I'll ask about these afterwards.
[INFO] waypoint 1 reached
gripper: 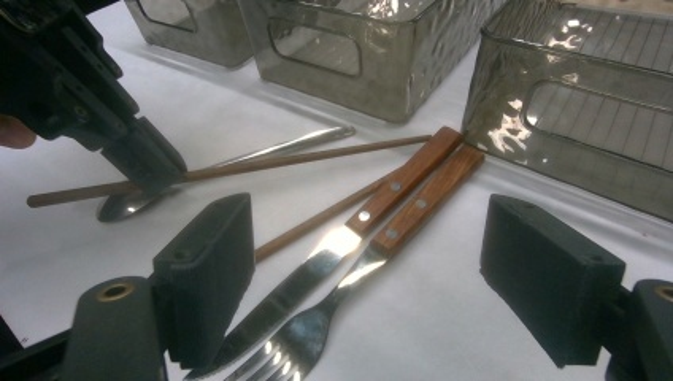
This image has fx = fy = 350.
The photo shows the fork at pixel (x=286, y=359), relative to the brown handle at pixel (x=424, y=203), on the left.
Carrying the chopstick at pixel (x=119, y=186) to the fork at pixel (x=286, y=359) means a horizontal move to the right in the frame.
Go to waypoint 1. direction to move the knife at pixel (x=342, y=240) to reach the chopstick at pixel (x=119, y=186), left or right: left
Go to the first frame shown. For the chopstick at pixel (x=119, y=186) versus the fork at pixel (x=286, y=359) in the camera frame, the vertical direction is up.
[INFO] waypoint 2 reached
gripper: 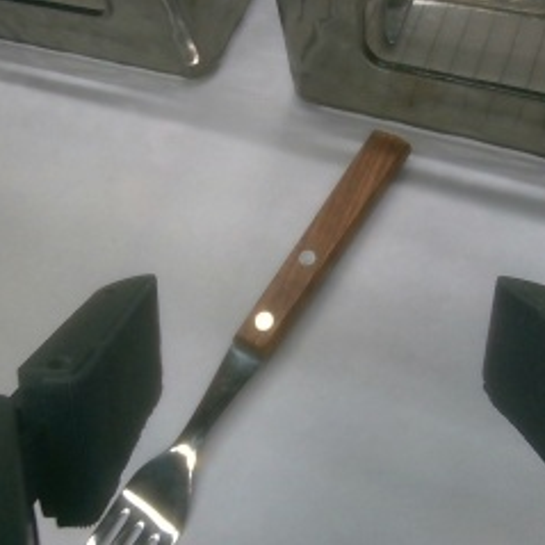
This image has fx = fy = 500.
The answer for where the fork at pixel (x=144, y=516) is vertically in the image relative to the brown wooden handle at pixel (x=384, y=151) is down.
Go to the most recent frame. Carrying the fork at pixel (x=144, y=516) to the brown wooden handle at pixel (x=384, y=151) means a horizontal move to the right in the frame.
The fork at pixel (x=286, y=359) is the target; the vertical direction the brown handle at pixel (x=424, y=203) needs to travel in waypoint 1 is down.
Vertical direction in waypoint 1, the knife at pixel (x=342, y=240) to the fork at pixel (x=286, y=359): down.
